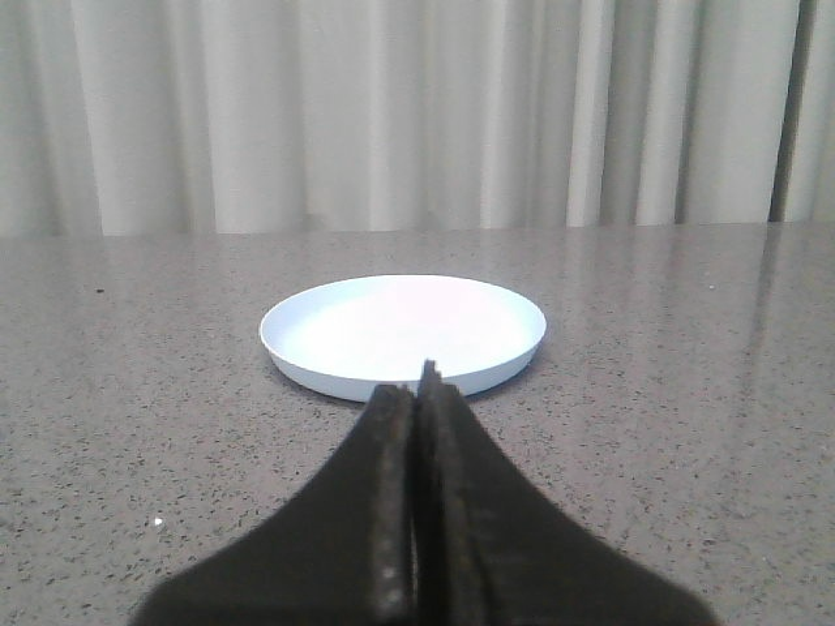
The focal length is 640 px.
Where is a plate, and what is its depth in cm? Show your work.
Position in the image: (343, 338)
Edges: (264, 345), (544, 327)
Apparent span = sqrt((544 - 264)**2 + (345 - 327)**2) = 281 px
True span ~ 17.4 cm
Distance from the camera = focal length * true span / apparent span = 640 * 17.4 / 281 = 39.6 cm
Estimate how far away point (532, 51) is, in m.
0.72
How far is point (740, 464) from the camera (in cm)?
29.1
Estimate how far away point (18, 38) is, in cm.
70.2
